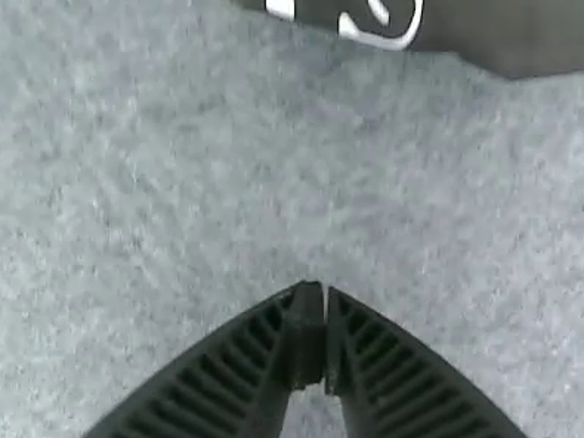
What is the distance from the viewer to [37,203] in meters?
0.264

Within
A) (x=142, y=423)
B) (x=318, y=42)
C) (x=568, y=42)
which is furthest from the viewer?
(x=318, y=42)

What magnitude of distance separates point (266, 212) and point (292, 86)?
49mm

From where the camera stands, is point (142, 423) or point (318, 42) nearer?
point (142, 423)

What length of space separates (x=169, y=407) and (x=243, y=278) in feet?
0.539

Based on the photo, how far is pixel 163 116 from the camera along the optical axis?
0.835 feet

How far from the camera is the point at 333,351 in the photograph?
0.402ft

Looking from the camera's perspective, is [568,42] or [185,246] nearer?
[568,42]

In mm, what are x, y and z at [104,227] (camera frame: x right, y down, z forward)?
(-70, 3, 263)

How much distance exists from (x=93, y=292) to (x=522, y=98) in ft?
0.588

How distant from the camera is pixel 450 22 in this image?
0.630 ft

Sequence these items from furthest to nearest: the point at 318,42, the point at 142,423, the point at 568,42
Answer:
1. the point at 318,42
2. the point at 568,42
3. the point at 142,423

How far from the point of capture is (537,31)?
189 millimetres

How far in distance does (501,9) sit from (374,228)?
0.323 ft

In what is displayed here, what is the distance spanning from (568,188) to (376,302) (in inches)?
3.41

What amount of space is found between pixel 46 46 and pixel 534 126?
18.3cm

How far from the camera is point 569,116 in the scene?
24.3 centimetres

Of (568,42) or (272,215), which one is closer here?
(568,42)

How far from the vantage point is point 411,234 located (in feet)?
0.837

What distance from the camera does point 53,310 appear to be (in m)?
0.269

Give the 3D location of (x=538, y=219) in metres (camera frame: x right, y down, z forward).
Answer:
(0.096, 0.000, 0.250)

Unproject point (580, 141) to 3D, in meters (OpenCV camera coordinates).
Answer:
(0.110, -0.030, 0.244)

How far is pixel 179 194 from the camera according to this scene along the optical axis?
25.9cm
